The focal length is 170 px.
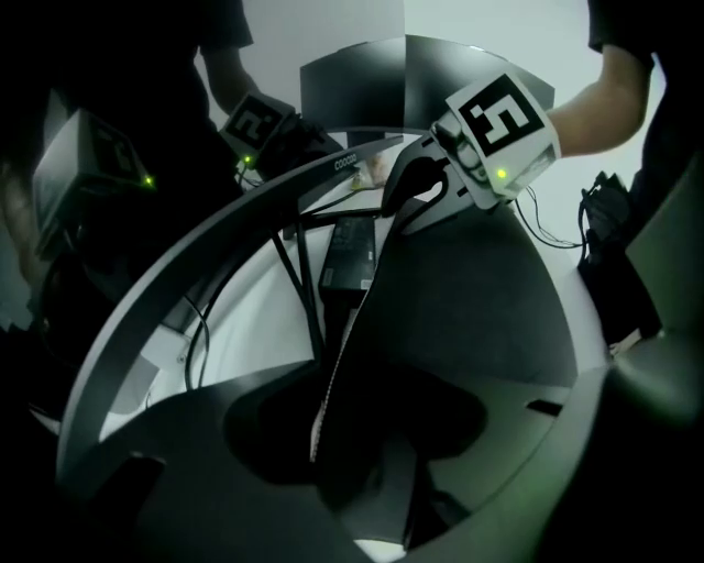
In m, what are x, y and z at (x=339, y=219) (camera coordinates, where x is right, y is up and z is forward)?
(-0.019, 0.086, 0.219)

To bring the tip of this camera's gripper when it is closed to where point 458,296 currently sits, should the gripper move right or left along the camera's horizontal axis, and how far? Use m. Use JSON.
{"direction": "right", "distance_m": 0.094}

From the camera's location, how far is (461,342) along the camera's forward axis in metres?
0.134

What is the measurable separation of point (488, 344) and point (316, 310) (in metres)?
0.164

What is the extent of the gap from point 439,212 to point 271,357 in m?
0.214

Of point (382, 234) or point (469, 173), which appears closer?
point (469, 173)

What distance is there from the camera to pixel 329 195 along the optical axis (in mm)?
336

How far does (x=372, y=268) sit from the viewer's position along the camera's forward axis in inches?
6.29

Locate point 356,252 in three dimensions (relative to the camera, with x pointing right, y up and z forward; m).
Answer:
(0.004, 0.032, 0.176)

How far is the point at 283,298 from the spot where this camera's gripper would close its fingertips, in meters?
0.109

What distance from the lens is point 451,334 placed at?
0.449 feet

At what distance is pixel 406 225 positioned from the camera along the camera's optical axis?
190mm

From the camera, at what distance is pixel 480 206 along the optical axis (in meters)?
0.121

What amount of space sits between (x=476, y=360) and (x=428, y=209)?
0.160 meters

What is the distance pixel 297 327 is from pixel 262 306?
50mm

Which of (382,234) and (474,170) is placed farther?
(382,234)

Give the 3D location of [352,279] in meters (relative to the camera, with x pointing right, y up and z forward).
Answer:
(-0.001, 0.002, 0.153)

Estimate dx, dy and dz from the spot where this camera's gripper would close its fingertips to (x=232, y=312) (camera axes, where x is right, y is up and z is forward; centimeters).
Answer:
(-14.1, 1.9, 4.9)

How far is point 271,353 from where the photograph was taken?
13.4cm

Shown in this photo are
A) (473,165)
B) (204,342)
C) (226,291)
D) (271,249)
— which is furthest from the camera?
(271,249)

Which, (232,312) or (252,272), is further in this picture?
(252,272)

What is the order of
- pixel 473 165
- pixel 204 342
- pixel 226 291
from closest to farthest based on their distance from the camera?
1. pixel 473 165
2. pixel 204 342
3. pixel 226 291

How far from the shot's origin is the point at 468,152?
10.4cm

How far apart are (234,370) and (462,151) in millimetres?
281

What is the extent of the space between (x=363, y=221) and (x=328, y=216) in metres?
0.056

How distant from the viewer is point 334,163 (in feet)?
0.390
